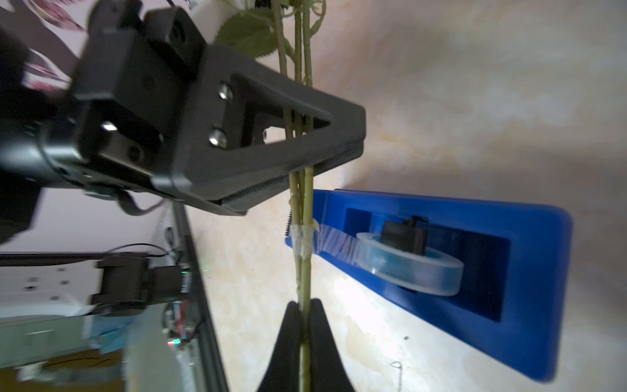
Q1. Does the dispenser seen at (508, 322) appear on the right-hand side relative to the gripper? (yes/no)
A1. Yes

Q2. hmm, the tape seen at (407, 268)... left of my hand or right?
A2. Right

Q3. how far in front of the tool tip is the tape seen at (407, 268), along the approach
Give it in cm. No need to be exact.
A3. Roughly 1 cm

